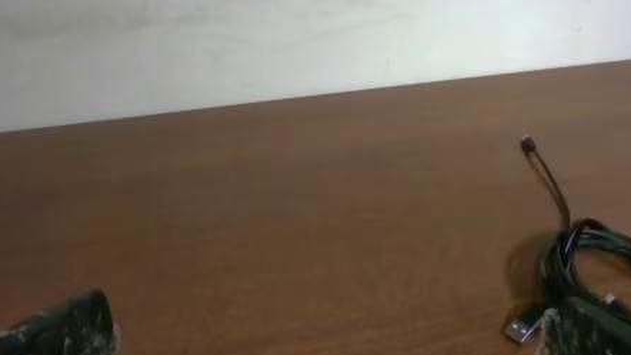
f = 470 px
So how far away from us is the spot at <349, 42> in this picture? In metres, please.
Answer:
The spot at <349, 42> sits about 0.591 metres away.
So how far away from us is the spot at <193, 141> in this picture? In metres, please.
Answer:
The spot at <193, 141> sits about 0.542 metres away.
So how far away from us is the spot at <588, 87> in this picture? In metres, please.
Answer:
The spot at <588, 87> sits about 0.560 metres away.
